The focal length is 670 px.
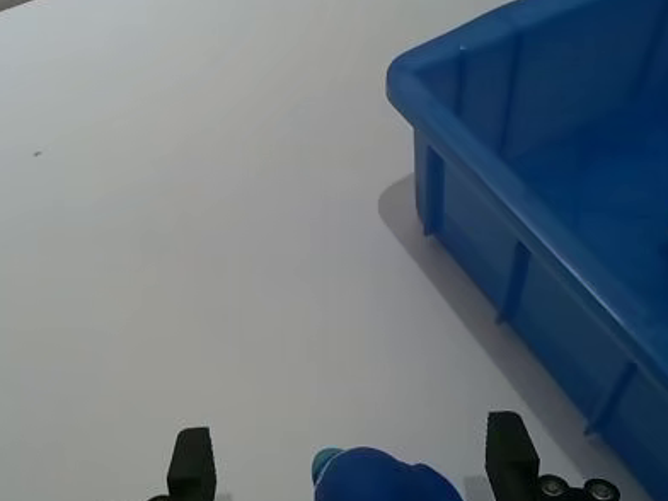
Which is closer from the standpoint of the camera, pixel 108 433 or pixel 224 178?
pixel 108 433

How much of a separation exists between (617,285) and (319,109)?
18.3 centimetres

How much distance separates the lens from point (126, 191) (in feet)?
0.935

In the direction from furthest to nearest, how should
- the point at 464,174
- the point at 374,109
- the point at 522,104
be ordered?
the point at 374,109 → the point at 522,104 → the point at 464,174

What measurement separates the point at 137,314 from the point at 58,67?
16.1 cm

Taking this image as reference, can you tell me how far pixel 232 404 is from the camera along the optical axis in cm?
22.8

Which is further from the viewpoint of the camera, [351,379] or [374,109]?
[374,109]

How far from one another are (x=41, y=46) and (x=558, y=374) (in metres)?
0.300

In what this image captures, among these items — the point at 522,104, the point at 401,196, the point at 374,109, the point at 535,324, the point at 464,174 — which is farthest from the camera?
the point at 374,109

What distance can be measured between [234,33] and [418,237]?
16.0 cm

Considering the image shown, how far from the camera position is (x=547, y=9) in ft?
0.726

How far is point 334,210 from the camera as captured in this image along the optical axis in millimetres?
274

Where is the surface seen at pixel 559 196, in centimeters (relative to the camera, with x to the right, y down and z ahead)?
(8.7, -2.1, 26.0)

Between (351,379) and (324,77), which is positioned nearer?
(351,379)

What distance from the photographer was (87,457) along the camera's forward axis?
220 millimetres

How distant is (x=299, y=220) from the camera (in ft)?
0.891

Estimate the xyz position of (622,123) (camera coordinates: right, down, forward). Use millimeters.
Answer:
(121, -53, 281)

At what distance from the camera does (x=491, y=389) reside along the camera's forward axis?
227 mm

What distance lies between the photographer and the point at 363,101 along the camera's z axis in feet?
1.019

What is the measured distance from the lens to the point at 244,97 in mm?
315

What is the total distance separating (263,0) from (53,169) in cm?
14.8

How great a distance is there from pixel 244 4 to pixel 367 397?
234mm

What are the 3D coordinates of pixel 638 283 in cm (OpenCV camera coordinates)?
(10.5, 1.1, 23.4)
